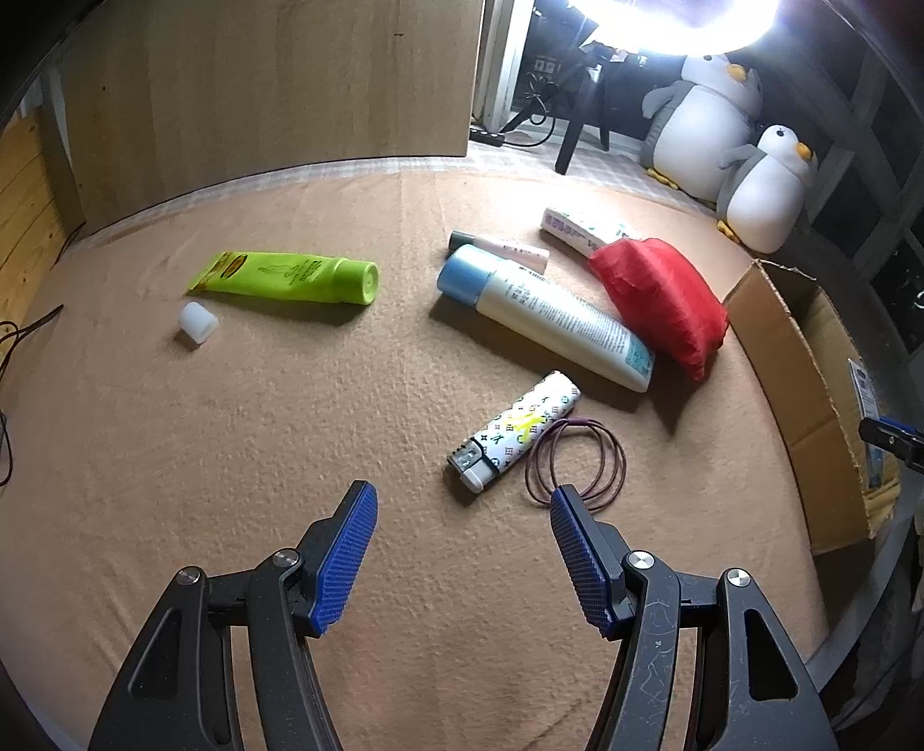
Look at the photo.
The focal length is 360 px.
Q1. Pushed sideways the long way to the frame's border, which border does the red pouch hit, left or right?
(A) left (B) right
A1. (A) left

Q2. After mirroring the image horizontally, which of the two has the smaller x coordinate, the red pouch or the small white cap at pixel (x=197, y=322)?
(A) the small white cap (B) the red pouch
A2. (B) the red pouch

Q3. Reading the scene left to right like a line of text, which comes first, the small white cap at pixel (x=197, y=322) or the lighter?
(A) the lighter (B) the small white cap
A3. (B) the small white cap

